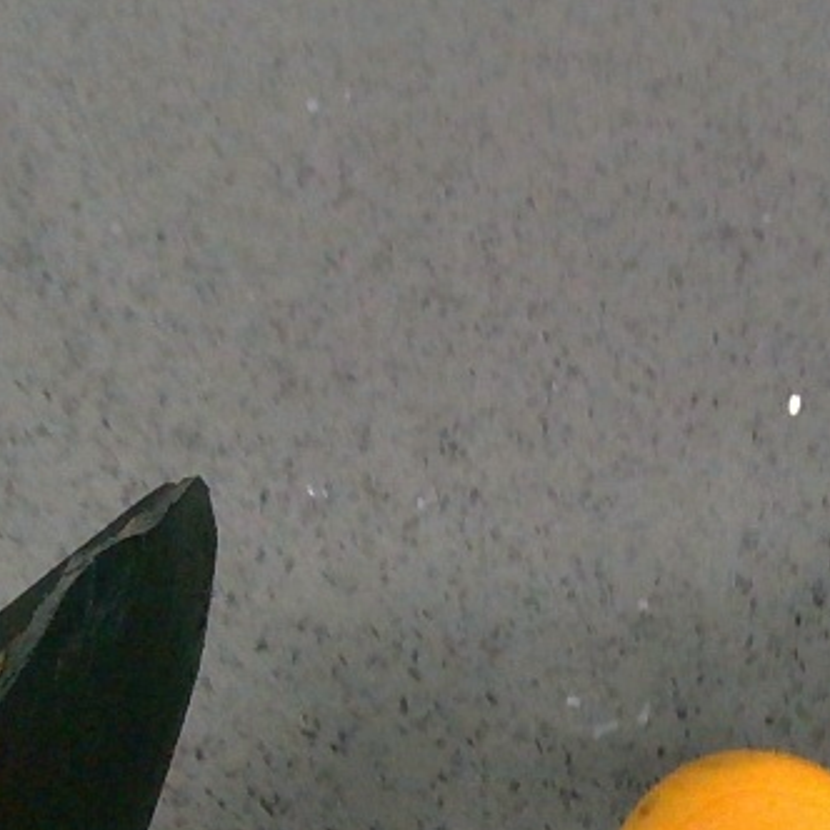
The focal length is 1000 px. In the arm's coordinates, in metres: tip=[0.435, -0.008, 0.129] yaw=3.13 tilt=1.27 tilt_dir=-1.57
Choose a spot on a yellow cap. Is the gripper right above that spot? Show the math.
Yellow cap: at (731, 813)
Spot straight below the gripper: (574, 799)
Gap right in the image ~ 0.014 m
Gap up in the image ~ -0.021 m
Image right, in the arm's axes = (cos(yaw), sin(yaw)) = (cos(3.13), sin(3.13)) = (-1.000, 0.012)
Image up, in the arm's axes = (-sin(yaw), cos(yaw)) = (-0.012, -1.000)
Move = gap right * image right + gap up * image up = 0.014 * (-1.000, 0.012) + (-0.021) * (-0.012, -1.000) = (-0.014, 0.021) m
Goal = tip + move = (0.435, -0.008) + (-0.014, 0.021) = (0.421, 0.013) m
Distance to move = sqrt((-0.014)**2 + 0.021**2) = 0.025 m
Lined up (within 0.02 m)? 0.025 >= 0.02, so no
